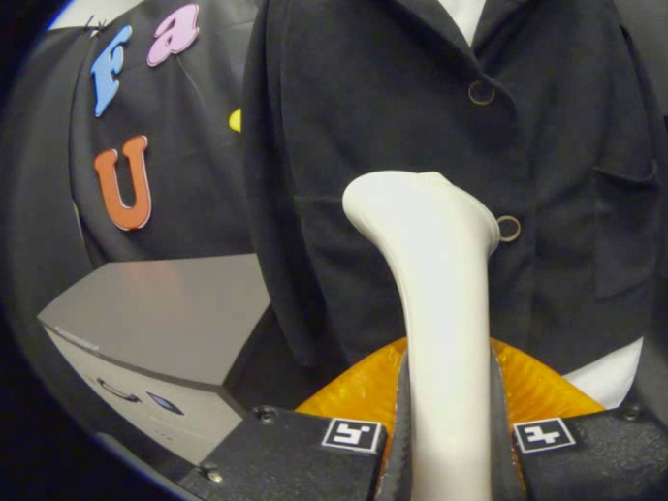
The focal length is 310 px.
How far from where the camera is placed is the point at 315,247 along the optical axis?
0.257 m

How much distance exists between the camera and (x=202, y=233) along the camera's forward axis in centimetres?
82.7

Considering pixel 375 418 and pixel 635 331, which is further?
pixel 635 331

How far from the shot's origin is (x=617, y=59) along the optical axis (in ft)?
0.500

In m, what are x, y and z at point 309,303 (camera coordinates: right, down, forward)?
(-0.028, 0.061, 0.317)

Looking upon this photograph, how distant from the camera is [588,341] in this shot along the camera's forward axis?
219 millimetres

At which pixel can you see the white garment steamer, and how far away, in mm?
(433, 328), 113 mm

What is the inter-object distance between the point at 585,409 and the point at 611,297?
231 millimetres

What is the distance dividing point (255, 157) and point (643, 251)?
0.388m

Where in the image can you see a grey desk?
(158, 318)

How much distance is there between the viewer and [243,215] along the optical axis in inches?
31.22

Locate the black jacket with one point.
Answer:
[448,154]

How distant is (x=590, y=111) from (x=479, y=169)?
132 mm

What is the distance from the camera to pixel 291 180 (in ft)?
0.912

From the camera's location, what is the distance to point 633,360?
8.41 inches

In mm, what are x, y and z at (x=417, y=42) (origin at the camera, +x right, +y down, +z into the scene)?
(48, -185, 186)

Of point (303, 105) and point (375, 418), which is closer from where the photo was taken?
point (375, 418)

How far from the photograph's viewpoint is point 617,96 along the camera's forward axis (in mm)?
166

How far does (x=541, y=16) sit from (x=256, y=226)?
0.352 metres

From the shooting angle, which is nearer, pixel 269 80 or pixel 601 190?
pixel 601 190
